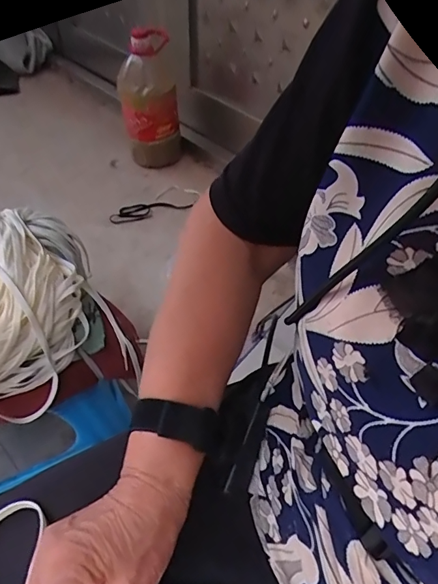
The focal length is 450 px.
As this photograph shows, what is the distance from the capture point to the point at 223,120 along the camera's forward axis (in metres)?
1.485

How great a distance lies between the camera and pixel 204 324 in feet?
1.057

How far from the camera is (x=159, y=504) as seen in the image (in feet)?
0.898

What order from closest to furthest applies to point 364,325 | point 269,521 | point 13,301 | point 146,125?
1. point 364,325
2. point 269,521
3. point 13,301
4. point 146,125

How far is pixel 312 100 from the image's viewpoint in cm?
26.6

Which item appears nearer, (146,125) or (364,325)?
(364,325)

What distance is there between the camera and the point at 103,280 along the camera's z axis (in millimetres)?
1030

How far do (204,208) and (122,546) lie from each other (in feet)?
0.743

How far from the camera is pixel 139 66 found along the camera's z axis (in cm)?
122.4

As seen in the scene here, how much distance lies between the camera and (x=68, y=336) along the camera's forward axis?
1.776ft

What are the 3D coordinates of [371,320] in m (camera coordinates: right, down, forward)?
(0.079, 0.015, 0.232)

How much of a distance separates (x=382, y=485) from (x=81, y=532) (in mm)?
167

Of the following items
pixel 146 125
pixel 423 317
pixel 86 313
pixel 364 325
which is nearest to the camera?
pixel 423 317

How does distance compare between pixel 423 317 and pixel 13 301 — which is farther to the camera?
pixel 13 301

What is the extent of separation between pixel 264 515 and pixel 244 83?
118.5 cm

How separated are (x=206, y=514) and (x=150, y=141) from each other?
125.2cm

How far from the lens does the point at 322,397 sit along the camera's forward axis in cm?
25.9

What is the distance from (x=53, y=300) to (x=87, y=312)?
0.172 ft

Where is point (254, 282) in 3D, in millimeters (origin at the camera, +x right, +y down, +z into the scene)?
(28, -7, 353)

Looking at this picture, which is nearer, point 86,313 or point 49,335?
point 49,335

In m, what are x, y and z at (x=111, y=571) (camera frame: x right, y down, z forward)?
(-0.059, 0.154, 0.249)

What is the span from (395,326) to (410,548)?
103mm

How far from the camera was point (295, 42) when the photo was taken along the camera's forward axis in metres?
1.058
